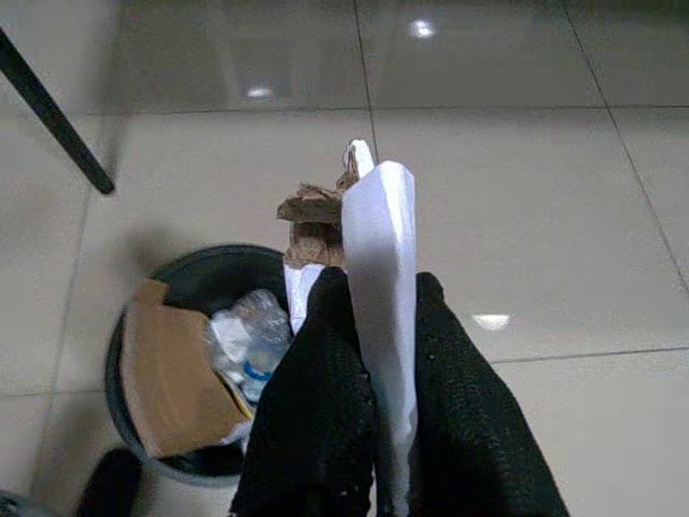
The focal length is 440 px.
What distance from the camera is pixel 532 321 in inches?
29.76

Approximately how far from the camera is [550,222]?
837mm

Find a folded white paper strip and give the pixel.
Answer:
(379, 232)

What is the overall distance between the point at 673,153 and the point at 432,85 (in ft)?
1.759

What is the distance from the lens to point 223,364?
22.63 inches

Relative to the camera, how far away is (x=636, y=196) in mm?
877

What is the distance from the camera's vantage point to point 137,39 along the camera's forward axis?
93.2 cm

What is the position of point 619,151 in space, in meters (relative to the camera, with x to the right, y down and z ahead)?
(0.582, -0.216, 0.916)

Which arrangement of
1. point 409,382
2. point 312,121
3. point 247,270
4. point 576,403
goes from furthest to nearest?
point 312,121 > point 576,403 > point 247,270 > point 409,382

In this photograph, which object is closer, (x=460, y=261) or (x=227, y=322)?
(x=227, y=322)

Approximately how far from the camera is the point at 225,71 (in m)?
0.918

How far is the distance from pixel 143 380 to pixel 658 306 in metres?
0.854

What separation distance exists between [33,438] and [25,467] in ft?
0.122

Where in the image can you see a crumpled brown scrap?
[312, 220]

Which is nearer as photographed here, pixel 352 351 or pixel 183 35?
pixel 352 351

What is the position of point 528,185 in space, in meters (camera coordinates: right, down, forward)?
(0.365, -0.135, 0.865)

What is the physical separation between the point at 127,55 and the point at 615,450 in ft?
3.857

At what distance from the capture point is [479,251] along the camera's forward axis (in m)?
0.799

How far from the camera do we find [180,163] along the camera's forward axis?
0.815 m
